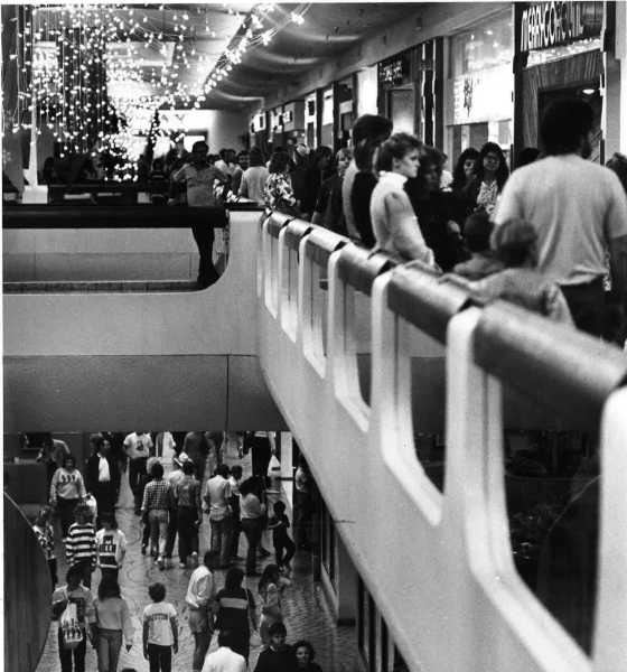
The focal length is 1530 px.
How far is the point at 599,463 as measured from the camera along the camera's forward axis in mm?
2398

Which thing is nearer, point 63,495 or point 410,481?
point 410,481

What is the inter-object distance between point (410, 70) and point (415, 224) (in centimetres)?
2402

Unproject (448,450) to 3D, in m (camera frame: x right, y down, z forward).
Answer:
(0.35, 0.30, 3.99)

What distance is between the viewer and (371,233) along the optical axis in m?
7.85

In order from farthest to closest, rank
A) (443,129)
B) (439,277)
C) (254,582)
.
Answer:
1. (443,129)
2. (254,582)
3. (439,277)

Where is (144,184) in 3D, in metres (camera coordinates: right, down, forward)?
(-3.11, -2.80, 28.28)

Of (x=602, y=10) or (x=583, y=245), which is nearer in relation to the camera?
(x=583, y=245)

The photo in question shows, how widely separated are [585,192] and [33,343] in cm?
1072

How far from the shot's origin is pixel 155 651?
17250 mm

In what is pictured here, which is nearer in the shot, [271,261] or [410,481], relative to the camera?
[410,481]

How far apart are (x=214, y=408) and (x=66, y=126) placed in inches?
921

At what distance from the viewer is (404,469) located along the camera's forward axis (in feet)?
16.3

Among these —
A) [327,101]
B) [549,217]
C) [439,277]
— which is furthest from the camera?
[327,101]

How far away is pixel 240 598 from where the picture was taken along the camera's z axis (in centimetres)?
1683

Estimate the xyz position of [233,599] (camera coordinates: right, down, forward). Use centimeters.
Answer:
(-88, 289, 1680)

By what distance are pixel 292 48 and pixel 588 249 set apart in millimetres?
37695

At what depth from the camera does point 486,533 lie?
3.57 m

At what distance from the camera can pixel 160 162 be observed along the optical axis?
38.6 meters

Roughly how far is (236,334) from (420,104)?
50.3 feet

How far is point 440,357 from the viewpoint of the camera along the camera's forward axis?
162 inches

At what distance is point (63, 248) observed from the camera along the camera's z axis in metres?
18.6

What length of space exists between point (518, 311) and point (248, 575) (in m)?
19.5
